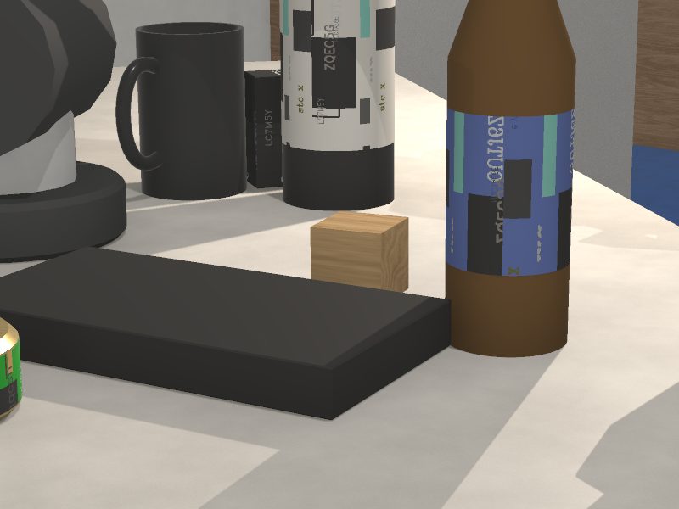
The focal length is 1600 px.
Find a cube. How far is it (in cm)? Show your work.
Position in the image: (361, 250)
Opposite edges: (310, 245), (408, 255)
Size in the image = √((408 − 310)² + (255 − 245)²) = 99 px
Actual size ≈ 5.5 cm
Distance = focal length × actual size / size in the image = 1600 × 5.5 / 99 = 88.9 cm
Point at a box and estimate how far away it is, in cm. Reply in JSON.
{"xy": [221, 329], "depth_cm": 72.1}
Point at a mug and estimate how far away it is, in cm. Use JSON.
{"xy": [187, 110], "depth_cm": 106.8}
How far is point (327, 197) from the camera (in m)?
1.05
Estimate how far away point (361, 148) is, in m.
1.04
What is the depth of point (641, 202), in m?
4.14
